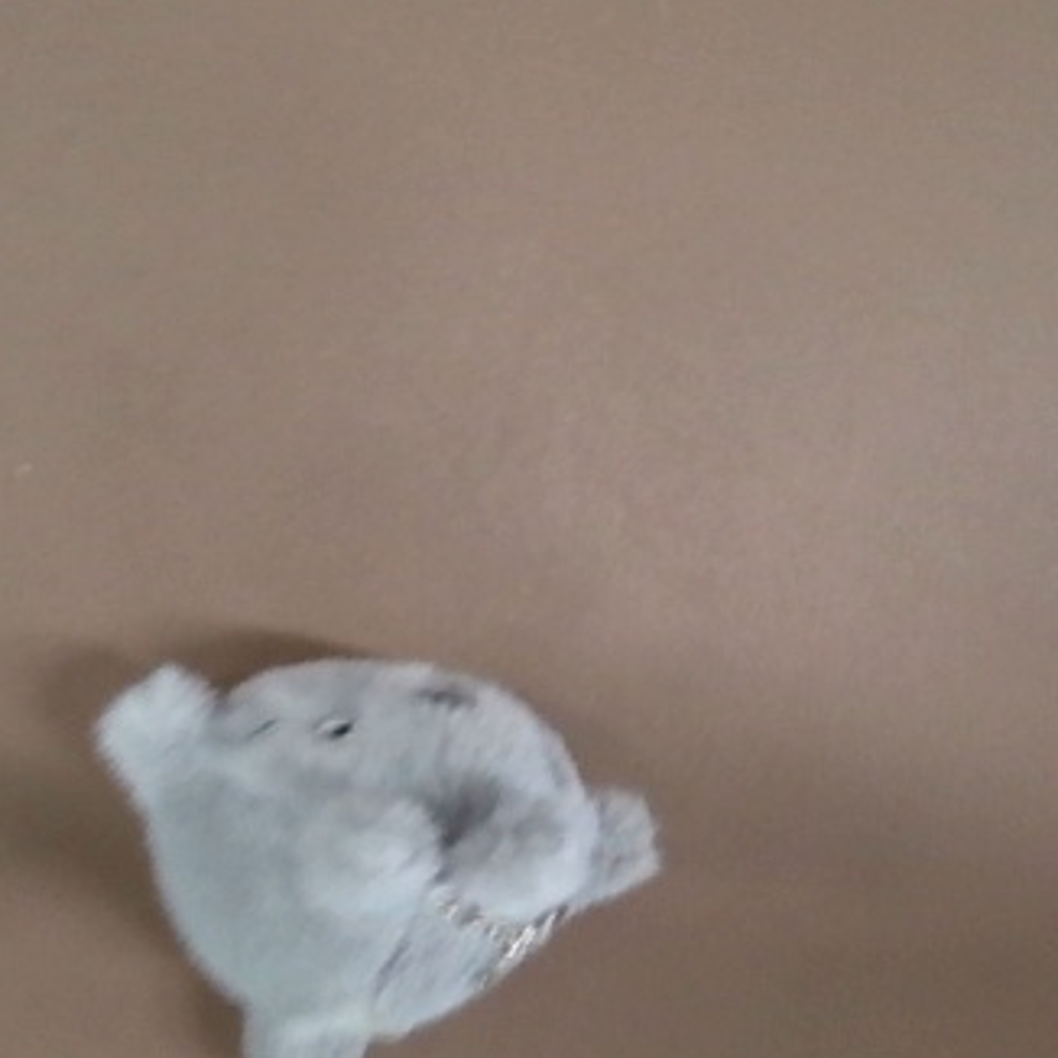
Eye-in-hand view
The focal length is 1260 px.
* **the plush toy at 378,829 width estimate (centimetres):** 8
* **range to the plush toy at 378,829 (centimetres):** 23
